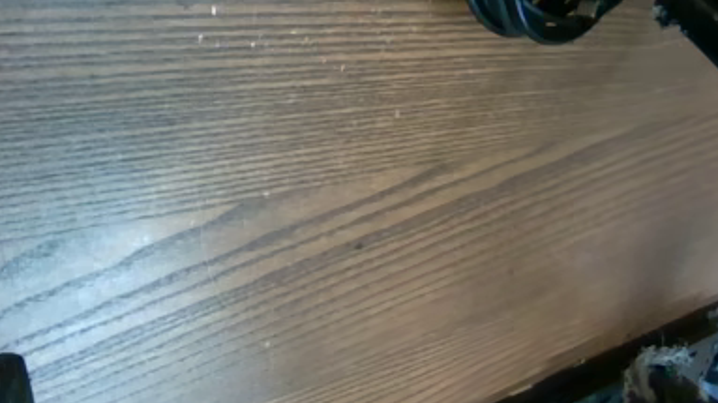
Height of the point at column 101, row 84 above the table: 0.00 meters
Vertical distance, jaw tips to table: 0.15 meters
